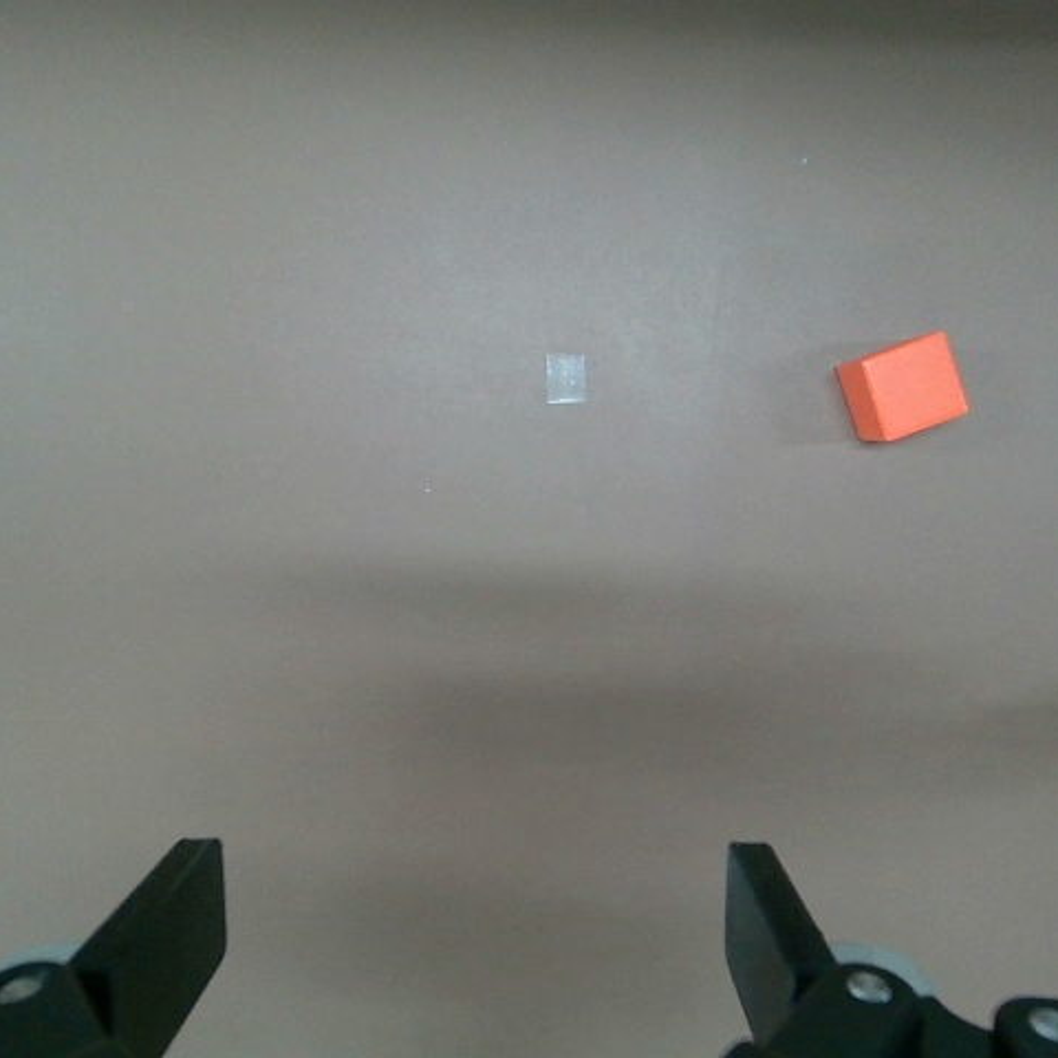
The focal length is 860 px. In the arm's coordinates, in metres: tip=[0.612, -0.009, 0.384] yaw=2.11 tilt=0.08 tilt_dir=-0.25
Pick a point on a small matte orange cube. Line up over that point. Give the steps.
Small matte orange cube: at (904, 391)
Going straight down, the gripper lands at: (551, 545)
Gap right in the picture ≈ 0.203 m
Gap up in the picture ≈ 0.093 m
Picture right, in the arm's axes = (cos(yaw), sin(yaw)) = (cos(2.11), sin(2.11)) = (-0.513, 0.858)
Picture up, in the arm's axes = (-sin(yaw), cos(yaw)) = (-0.858, -0.513)
Move = gap right × picture right + gap up × picture up = 0.203 × (-0.513, 0.858) + 0.093 × (-0.858, -0.513) = (-0.184, 0.126) m
Goal = tip + move = (0.612, -0.009) + (-0.184, 0.126) = (0.428, 0.117) m
Length of the move = √((-0.184)² + 0.126²) = 0.223 m
Lined up already (within 0.02 m)? 0.223 ≥ 0.02, so no
